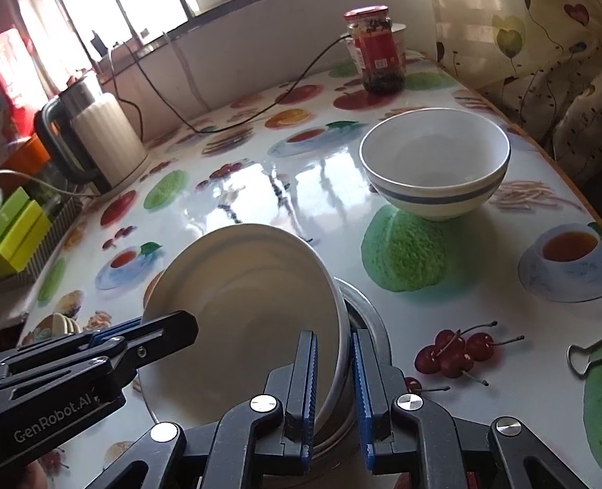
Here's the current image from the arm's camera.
> Is the spot at pixel (367,71) less than 80 cm away from where the picture was taken?
Yep
> Is the spot at pixel (453,143) less than 10 cm away from where the picture was taken?
Nope
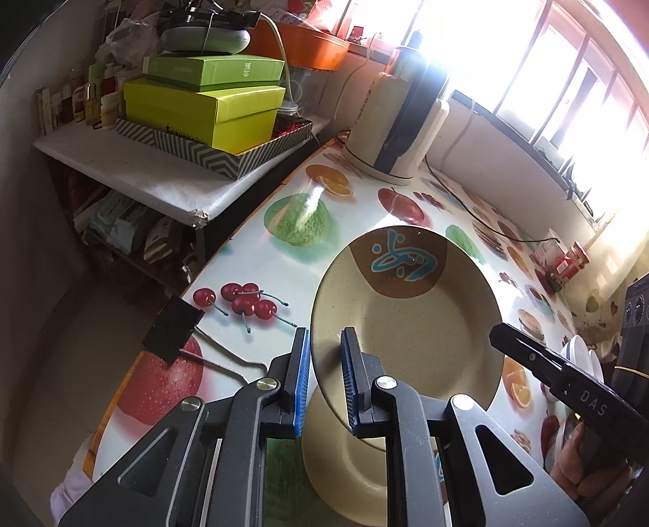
> Is the spot at pixel (120,269) less than 90 cm away from where the picture was taken?
Yep
> Is the spot at pixel (391,82) less than 60 cm away from where the picture was taken?
Yep
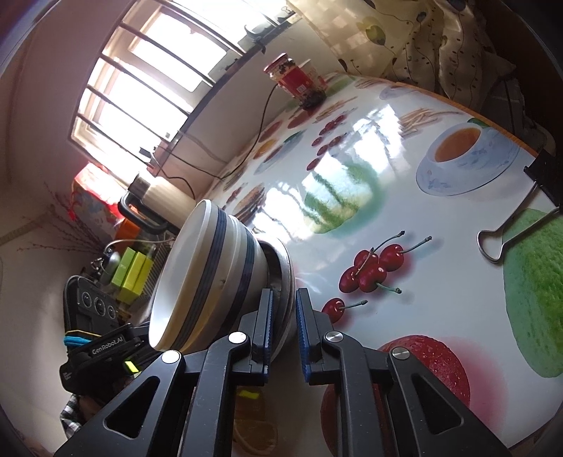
> Is the spot at pixel (328,277) less than 30 cm away from where the picture was taken?
Yep
> Is the spot at pixel (254,224) less than 50 cm away from where the picture was taken?
Yep
